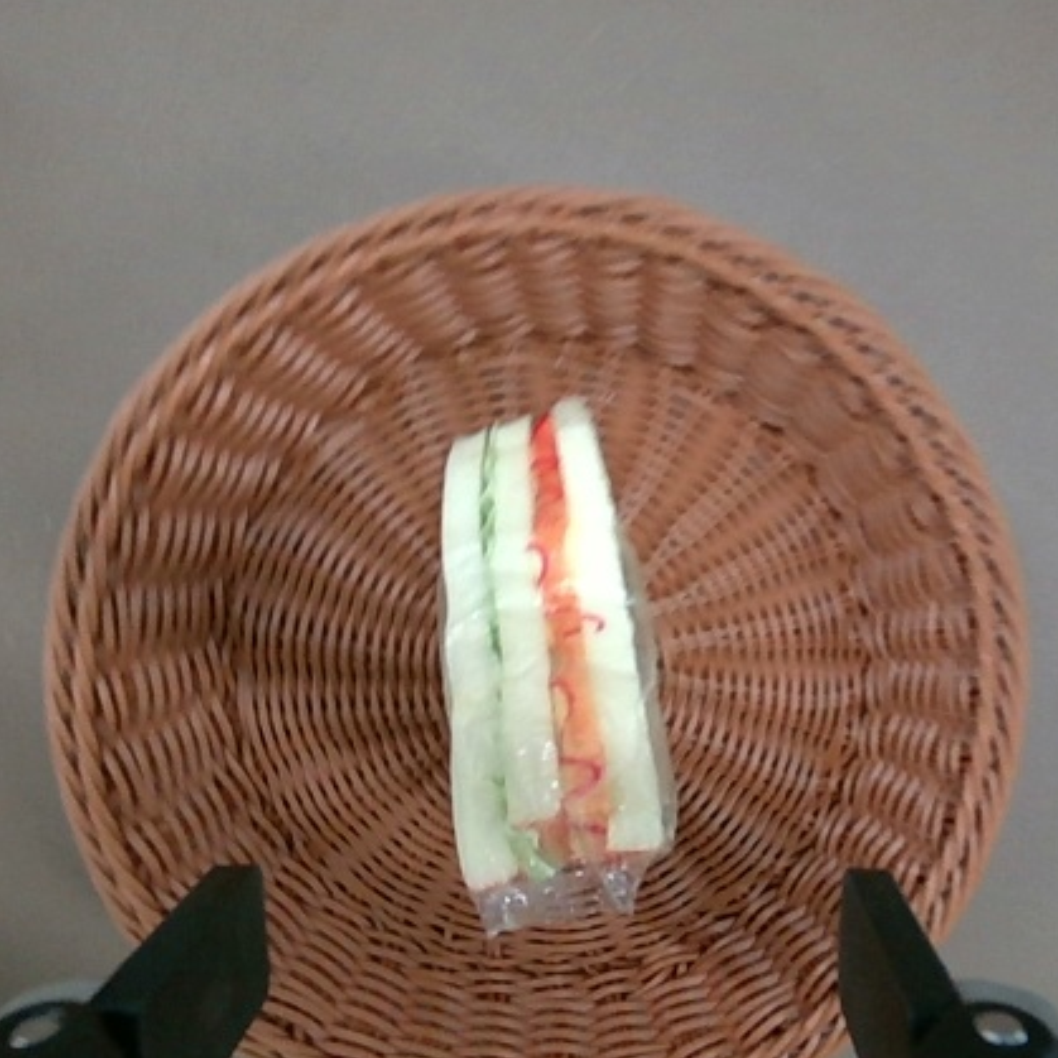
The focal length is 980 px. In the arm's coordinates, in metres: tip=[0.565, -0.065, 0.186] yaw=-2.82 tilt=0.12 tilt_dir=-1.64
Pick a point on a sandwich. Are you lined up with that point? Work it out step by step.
Sandwich: pixel (554, 672)
Going straight down, the gripper lands at: (566, 789)
Gap right in the image ≈ -0.002 m
Gap up in the image ≈ 0.025 m
Image right, in the arm's axes = (cos(yaw), sin(yaw)) = (cos(-2.82), sin(-2.82)) = (-0.949, -0.316)
Image up, in the arm's axes = (-sin(yaw), cos(yaw)) = (0.316, -0.949)
Move = gap right × image right + gap up × image up = -0.002 × (-0.949, -0.316) + 0.025 × (0.316, -0.949) = (0.010, -0.023) m
New position = tip + move = (0.565, -0.065) + (0.010, -0.023) = (0.575, -0.088) m
Distance to move = √(0.010² + (-0.023)²) = 0.025 m
Lined up (within 0.02 m)? 0.025 ≥ 0.02, so no
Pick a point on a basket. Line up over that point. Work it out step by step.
Basket: pixel (200, 584)
Going straight down, the gripper lands at: (566, 789)
Gap right in the image ≈ -0.120 m
Gap up in the image ≈ 0.041 m
Image right, in the arm's axes = (cos(yaw), sin(yaw)) = (cos(-2.82), sin(-2.82)) = (-0.949, -0.316)
Image up, in the arm's axes = (-sin(yaw), cos(yaw)) = (0.316, -0.949)
Move = gap right × image right + gap up × image up = -0.120 × (-0.949, -0.316) + 0.041 × (0.316, -0.949) = (0.127, -0.001) m
New position = tip + move = (0.565, -0.065) + (0.127, -0.001) = (0.692, -0.066) m
Distance to move = √(0.127² + (-0.001)²) = 0.127 m
Lined up already (within 0.02 m)? 0.127 ≥ 0.02, so no
